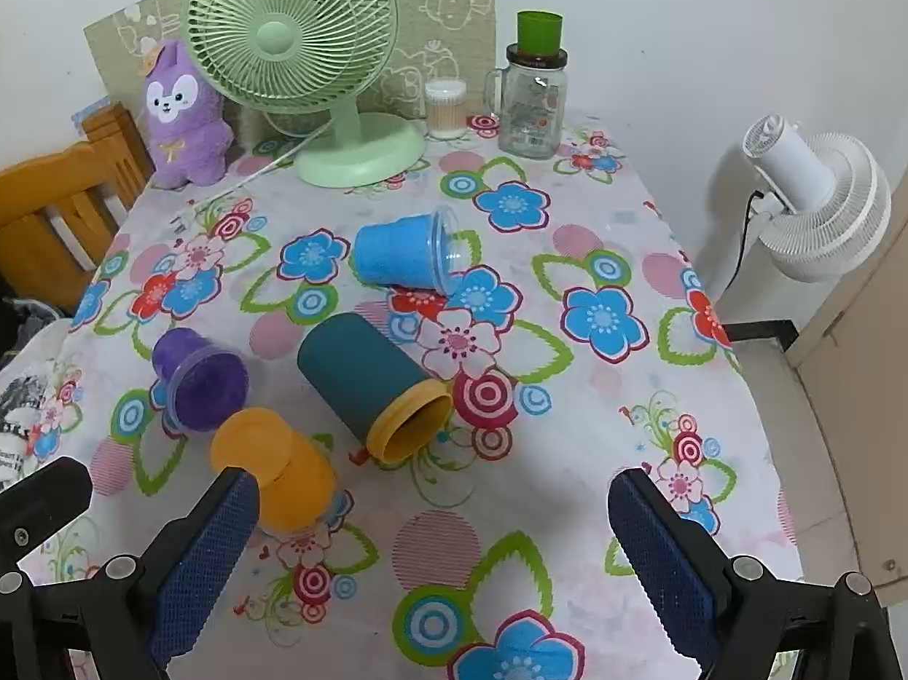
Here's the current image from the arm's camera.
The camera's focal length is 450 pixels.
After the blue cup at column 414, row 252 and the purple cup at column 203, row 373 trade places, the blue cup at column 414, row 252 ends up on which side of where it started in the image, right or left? Left
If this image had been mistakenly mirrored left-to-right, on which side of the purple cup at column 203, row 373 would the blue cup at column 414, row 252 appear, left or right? Left
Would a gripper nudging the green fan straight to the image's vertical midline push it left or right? Right
